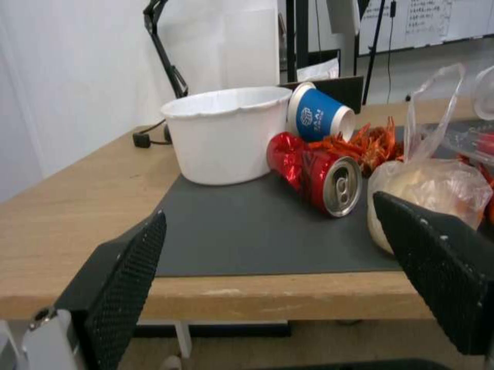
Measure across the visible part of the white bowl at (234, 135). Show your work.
Physical size ≈ 17.6 cm
Edges: (174, 144), (285, 128)
Size in the image = √((285 − 174)² + (144 − 128)²) = 112 px
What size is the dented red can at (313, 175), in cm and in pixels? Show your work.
Physical size ≈ 13.1 cm
Edges: (267, 157), (360, 194)
Size in the image = √((360 − 267)² + (194 − 157)²) = 100 px
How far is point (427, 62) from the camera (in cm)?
251.5
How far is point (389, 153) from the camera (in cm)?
37.1
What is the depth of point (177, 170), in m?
0.480
